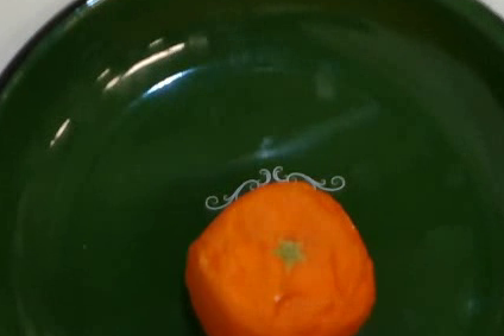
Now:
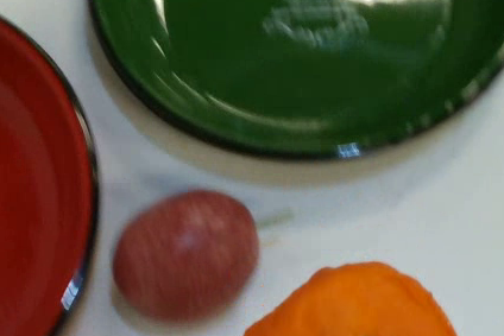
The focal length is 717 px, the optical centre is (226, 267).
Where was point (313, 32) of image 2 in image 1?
hidden
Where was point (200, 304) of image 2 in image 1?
out of view
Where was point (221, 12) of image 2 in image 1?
[155, 291]
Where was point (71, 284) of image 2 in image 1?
out of view
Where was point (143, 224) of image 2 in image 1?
out of view
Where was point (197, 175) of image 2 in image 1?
out of view
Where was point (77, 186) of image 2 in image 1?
out of view
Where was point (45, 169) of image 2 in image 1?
out of view
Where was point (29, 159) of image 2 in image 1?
out of view
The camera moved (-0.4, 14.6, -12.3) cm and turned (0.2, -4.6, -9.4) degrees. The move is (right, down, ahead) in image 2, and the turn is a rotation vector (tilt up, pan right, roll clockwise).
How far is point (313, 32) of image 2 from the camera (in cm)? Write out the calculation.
Match in image 1: hidden, so can't triangulate
Depth by eye ~ 38.6 cm
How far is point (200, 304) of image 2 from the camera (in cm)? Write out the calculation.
Match in image 1: out of view, so can't triangulate
Depth by eye ~ 31.5 cm
